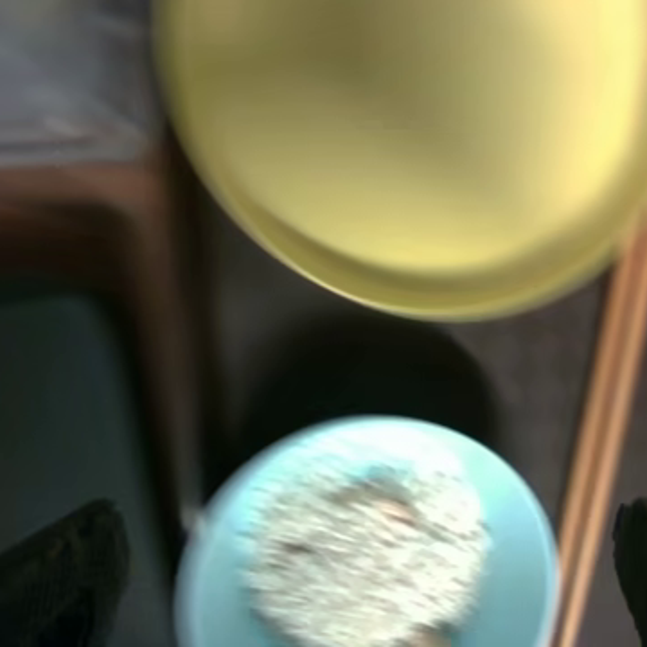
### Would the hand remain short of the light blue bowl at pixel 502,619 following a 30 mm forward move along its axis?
Yes.

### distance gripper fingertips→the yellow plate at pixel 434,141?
16.5 cm.

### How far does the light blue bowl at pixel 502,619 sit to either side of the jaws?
5.2 cm to the right.

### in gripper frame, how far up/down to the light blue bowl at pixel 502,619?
12.8 cm down.

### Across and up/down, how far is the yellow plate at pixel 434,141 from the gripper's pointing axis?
2.5 cm to the right, then 3.7 cm up.

